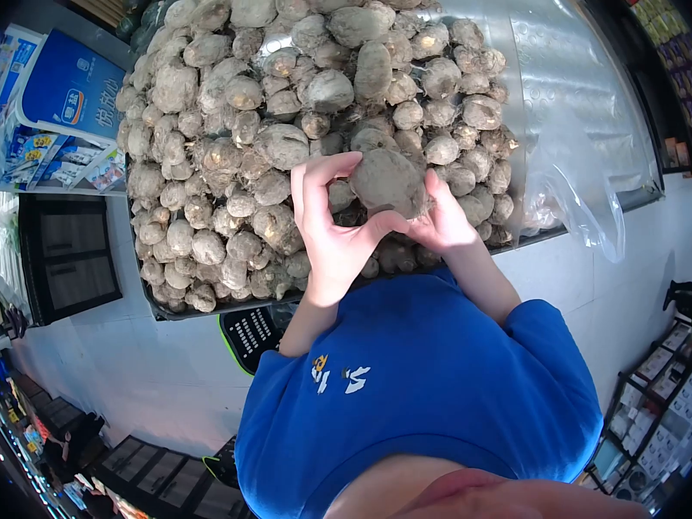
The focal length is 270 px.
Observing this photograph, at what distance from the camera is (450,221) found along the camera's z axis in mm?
239

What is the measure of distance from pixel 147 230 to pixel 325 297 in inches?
14.17

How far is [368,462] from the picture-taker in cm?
16.1

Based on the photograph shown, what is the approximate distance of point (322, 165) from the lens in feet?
0.58

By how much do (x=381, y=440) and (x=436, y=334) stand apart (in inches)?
4.81

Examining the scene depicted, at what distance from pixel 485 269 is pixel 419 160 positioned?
170 millimetres

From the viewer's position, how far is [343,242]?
210 millimetres

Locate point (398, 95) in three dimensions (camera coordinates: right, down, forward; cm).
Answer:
(6.9, -21.6, 29.7)

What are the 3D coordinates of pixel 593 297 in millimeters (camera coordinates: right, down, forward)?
(1808, 302, 1291)

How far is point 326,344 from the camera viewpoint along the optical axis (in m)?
0.29

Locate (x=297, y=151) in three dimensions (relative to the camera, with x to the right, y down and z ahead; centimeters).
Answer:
(-5.8, -12.9, 29.6)

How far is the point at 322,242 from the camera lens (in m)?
0.20

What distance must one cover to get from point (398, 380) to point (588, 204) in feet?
1.62

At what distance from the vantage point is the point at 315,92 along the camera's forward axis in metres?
0.27

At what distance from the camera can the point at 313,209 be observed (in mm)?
187

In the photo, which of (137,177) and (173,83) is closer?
(173,83)

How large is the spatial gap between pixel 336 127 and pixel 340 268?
0.22 meters

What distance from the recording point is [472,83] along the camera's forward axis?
11.08 inches

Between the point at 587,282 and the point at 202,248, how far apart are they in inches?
83.94
